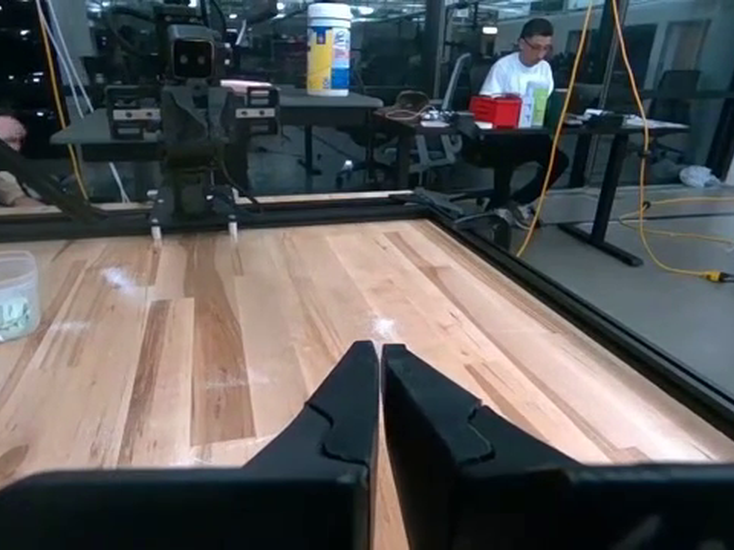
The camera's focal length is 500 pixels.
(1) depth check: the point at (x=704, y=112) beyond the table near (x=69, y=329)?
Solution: yep
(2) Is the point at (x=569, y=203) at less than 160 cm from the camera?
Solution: nope
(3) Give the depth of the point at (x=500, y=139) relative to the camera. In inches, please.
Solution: The depth is 104.6 in.
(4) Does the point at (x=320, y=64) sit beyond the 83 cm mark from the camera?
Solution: yep
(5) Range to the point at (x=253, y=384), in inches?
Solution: It's roughly 15.1 in from the lens.
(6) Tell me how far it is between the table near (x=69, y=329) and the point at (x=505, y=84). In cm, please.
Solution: 260.3 cm
